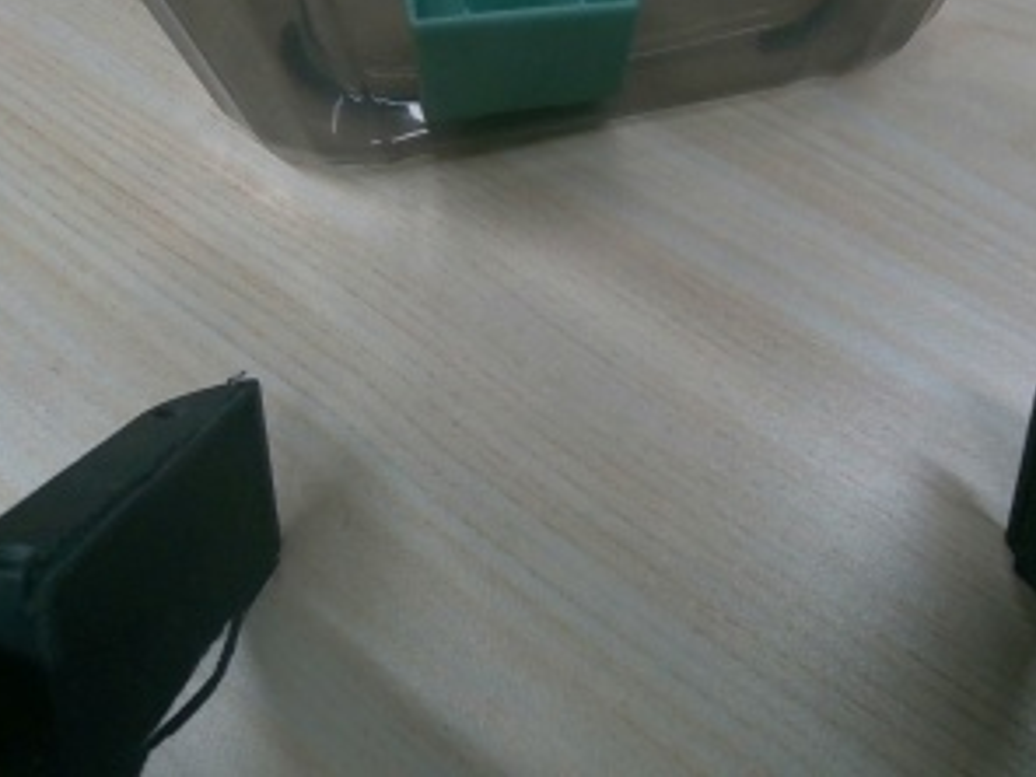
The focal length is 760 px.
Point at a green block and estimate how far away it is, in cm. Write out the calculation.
Location: (519, 1)
Opposite edges: (414, 30), (640, 1)
Apparent span = sqrt((640 - 414)^2 + (30 - 1)^2) = 228 px
True span ≈ 3.1 cm
Distance from the camera = focal length * true span / apparent span = 760 * 3.1 / 228 = 10.3 cm
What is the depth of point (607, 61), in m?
0.113
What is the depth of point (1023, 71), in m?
0.134
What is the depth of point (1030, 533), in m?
0.082
